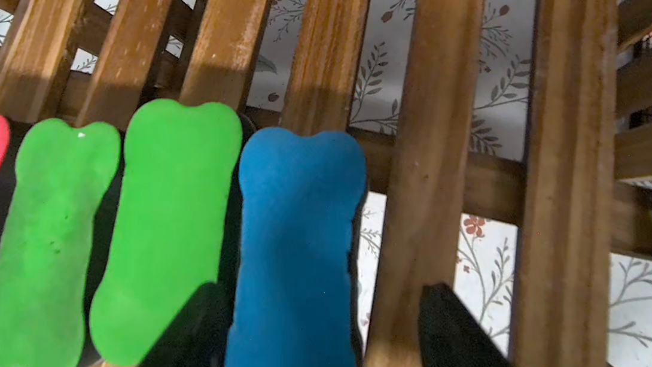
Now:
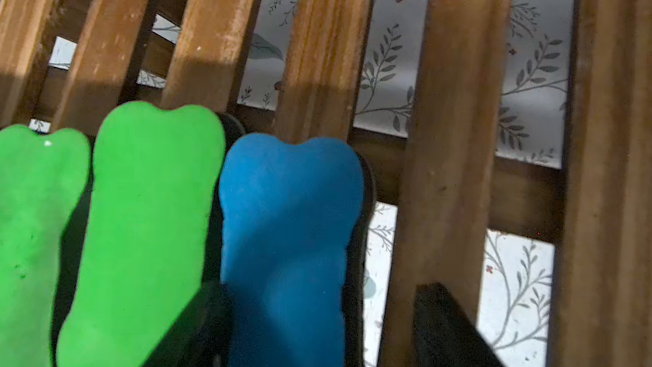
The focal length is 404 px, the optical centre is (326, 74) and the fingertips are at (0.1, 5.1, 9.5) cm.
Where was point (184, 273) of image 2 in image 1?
[206, 245]
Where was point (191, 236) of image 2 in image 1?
[212, 213]
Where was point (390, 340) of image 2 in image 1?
[382, 302]
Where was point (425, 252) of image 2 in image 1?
[411, 230]
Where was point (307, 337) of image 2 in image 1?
[317, 296]
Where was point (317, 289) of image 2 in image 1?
[325, 256]
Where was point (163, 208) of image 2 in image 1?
[188, 190]
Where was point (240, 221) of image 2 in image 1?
[258, 201]
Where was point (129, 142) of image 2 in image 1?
[156, 134]
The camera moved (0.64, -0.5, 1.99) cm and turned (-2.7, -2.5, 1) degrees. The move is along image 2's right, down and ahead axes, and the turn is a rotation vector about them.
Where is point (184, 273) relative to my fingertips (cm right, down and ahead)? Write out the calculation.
Match in image 1: (206, 245)
Lens distortion: small
Corrected for the turn = (206, 245) rotated by (2.7, 2.5, -1) degrees = (230, 223)
Parallax in y = 223 - 273 = -50 px
Pixels from centre = 223 - 74 = 149 px
Depth = (focal length · move down - pixels from centre · move ahead) / parallax = (404 · (-0.5) - 149 · 1.99) / (-50) = (-202 - 296.51) / (-50) = -498.51 / (-50) = 10.0 cm
Right of the camera ≈ -3.5 cm
Down from the camera ≈ 4.6 cm
From the fingertips = (right, down, depth) - fingertips = (-3.5, 4.6, 10.0) - (0.1, 5.1, 9.5) = (-3.6, -0.5, 0.5) cm
Would the fingertips close on that exact spot? maybe
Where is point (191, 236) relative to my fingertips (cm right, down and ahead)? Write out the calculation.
Match in image 1: (212, 213)
Lens distortion: small
Corrected for the turn = (212, 213) rotated by (2.7, 2.5, -1) degrees = (235, 192)
Parallax in x = 235 - 191 = 44 px
Pixels from centre = 235 - 326 = -91 px
Depth = (focal length · move right - pixels from centre · move ahead) / parallax = (404 · 0.64 - (-91) · 1.99) / 44 = (258.56 - (-181.09)) / 44 = 439.65 / 44 = 10.0 cm
Right of the camera ≈ -3.3 cm
Down from the camera ≈ 3.7 cm
From the fingertips = (right, down, depth) - fingertips = (-3.3, 3.7, 10.0) - (0.1, 5.1, 9.5) = (-3.4, -1.4, 0.5) cm
Would the fingertips close on that exact spot? maybe
